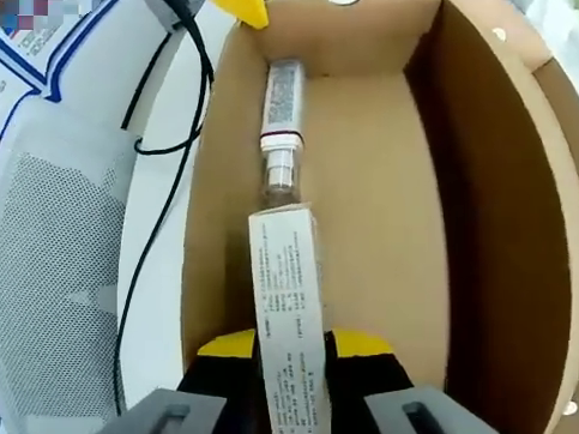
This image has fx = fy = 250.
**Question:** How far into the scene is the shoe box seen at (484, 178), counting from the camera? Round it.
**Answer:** The shoe box seen at (484, 178) sits about 12 centimeters away.

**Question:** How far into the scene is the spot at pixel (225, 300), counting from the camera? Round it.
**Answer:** The spot at pixel (225, 300) sits about 11 centimeters away.

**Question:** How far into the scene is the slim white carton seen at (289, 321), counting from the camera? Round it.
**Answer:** The slim white carton seen at (289, 321) sits about 9 centimeters away.

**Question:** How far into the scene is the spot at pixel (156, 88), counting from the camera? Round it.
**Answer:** The spot at pixel (156, 88) sits about 149 centimeters away.

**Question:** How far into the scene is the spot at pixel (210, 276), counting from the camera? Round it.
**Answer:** The spot at pixel (210, 276) sits about 10 centimeters away.

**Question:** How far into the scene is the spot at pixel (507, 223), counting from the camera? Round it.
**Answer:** The spot at pixel (507, 223) sits about 10 centimeters away.

